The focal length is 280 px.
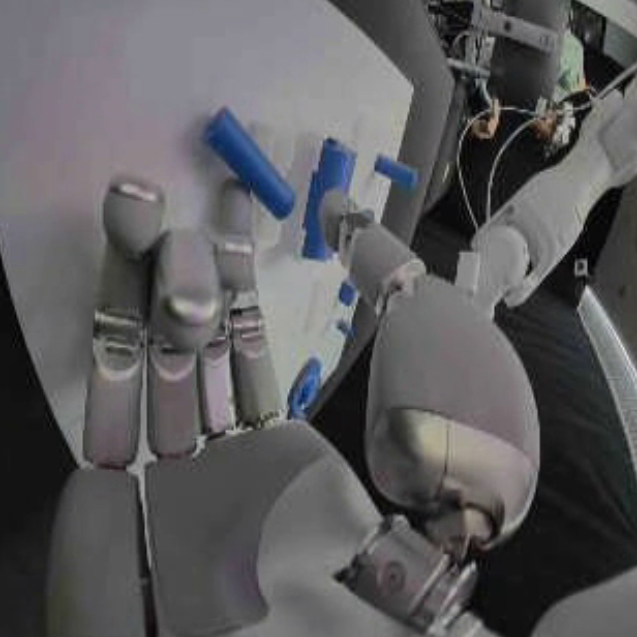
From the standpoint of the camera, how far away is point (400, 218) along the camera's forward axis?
481mm

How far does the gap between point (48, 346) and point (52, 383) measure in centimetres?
1.6

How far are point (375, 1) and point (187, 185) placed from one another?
0.192 meters

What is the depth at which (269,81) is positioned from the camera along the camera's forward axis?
112mm

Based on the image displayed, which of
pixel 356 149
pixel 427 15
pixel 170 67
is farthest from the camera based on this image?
pixel 427 15

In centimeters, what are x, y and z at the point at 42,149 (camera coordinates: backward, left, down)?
(-4.9, 8.1, -3.7)

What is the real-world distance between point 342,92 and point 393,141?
5.79 inches

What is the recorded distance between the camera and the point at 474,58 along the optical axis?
34.69 inches

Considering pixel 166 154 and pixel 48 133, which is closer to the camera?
pixel 48 133

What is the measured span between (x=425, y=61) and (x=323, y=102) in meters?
0.266

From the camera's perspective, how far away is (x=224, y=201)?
11.7 centimetres

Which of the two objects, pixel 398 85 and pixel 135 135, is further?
pixel 398 85

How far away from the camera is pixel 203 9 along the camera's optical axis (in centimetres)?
6.9

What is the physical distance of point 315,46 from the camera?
125 mm

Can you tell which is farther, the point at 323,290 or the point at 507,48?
the point at 507,48

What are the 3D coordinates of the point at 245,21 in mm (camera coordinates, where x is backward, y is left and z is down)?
(-86, 29, -99)

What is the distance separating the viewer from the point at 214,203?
11.8 centimetres

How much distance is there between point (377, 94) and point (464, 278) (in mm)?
249

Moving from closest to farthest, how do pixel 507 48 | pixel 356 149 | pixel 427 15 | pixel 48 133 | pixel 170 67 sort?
pixel 48 133 < pixel 170 67 < pixel 356 149 < pixel 427 15 < pixel 507 48

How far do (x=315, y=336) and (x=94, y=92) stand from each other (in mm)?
281

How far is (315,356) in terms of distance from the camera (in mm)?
353

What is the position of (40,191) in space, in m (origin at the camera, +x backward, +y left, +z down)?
(-0.053, 0.084, -0.028)

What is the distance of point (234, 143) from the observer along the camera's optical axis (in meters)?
0.096
